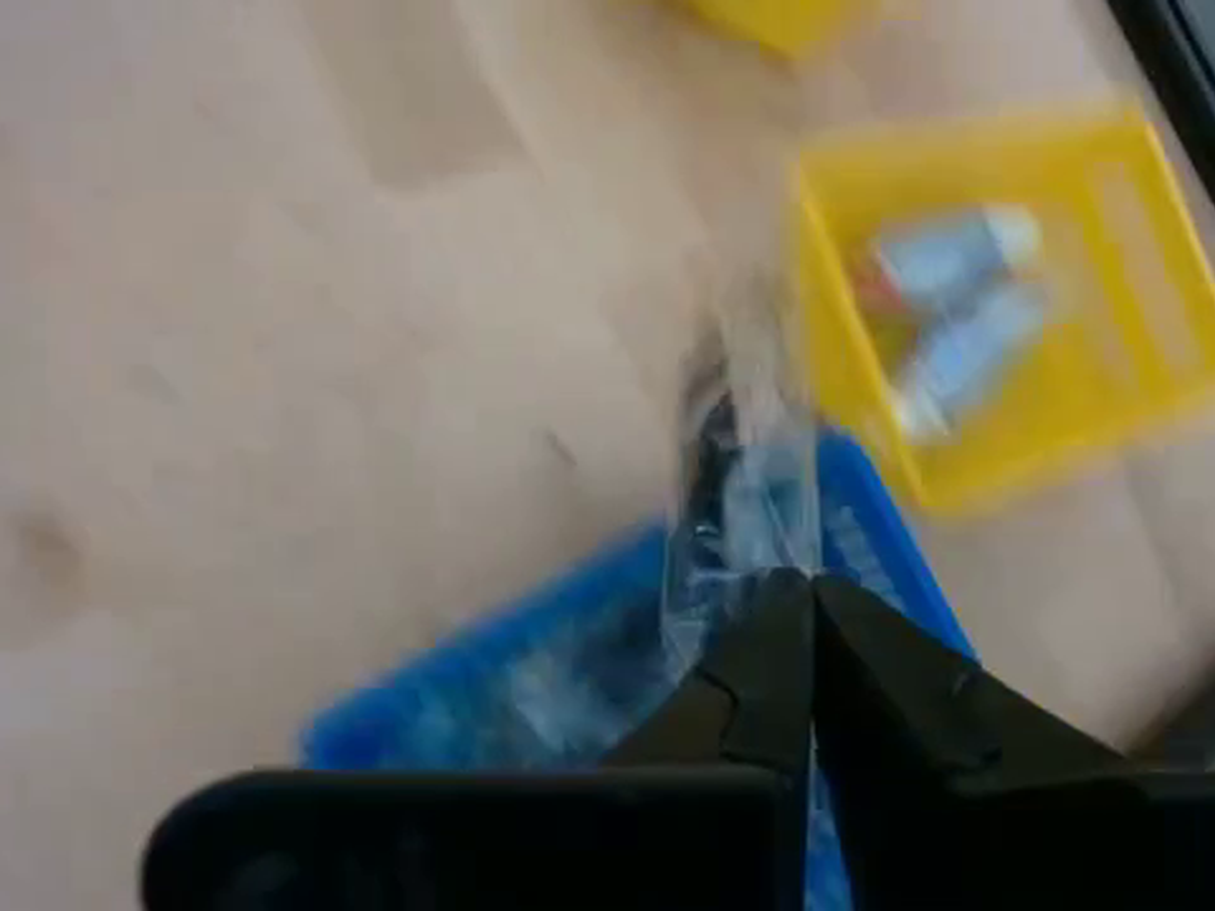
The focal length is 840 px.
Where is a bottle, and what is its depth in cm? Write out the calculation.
Pixel: (980, 337)
Edges: (927, 329), (996, 385)
Apparent span = √((996 - 927)² + (385 - 329)²) = 89 px
Actual span ≈ 3.4 cm
Distance = focal length × actual span / apparent span = 840 × 3.4 / 89 = 32.1 cm
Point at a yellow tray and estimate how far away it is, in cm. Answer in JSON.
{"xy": [1109, 201], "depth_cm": 36.8}
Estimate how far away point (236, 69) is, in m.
0.245
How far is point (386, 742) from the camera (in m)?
0.192
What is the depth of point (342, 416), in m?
0.239
